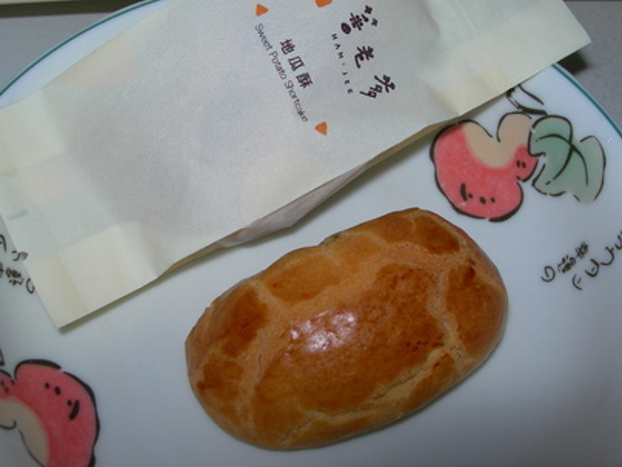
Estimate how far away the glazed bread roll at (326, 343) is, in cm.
22.1
